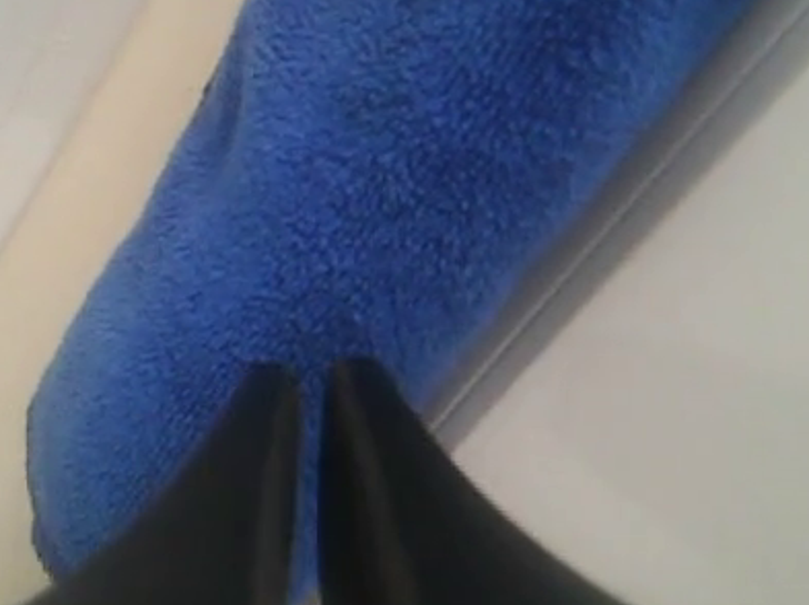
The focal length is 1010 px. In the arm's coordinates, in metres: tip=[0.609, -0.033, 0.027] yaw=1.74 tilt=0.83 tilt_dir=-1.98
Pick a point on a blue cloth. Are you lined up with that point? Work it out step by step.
Blue cloth: pixel (482, 114)
Going straight down, the gripper lands at: (521, 436)
Gap right in the picture ≈ 0.016 m, ignoring height (the point only appears left of the landing spot because of the viewpoint)
Gap up in the picture ≈ 0.044 m
Picture right, in the arm's axes = (cos(yaw), sin(yaw)) = (cos(1.74), sin(1.74)) = (-0.168, 0.986)
Picture up, in the arm's axes = (-sin(yaw), cos(yaw)) = (-0.986, -0.168)
Move = gap right × picture right + gap up × picture up = 0.016 × (-0.168, 0.986) + 0.044 × (-0.986, -0.168) = (-0.046, 0.008) m
New position = tip + move = (0.609, -0.033) + (-0.046, 0.008) = (0.563, -0.025) m
Length of the move = √((-0.046)² + 0.008²) = 0.047 m
Lined up (within 0.02 m)? 0.047 ≥ 0.02, so no
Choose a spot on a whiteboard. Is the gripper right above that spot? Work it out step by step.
Whiteboard: pixel (770, 466)
Going straight down, the gripper lands at: (521, 436)
Gap right in the picture ≈ 0.035 m
Gap up in the picture ≈ 0.001 m
Picture right, in the arm's axes = (cos(yaw), sin(yaw)) = (cos(1.74), sin(1.74)) = (-0.168, 0.986)
Picture up, in the arm's axes = (-sin(yaw), cos(yaw)) = (-0.986, -0.168)
Move = gap right × picture right + gap up × picture up = 0.035 × (-0.168, 0.986) + 0.001 × (-0.986, -0.168) = (-0.007, 0.034) m
New position = tip + move = (0.609, -0.033) + (-0.007, 0.034) = (0.602, 0.001) m
Length of the move = √((-0.007)² + 0.034²) = 0.035 m
Lined up (within 0.02 m)? 0.035 ≥ 0.02, so no
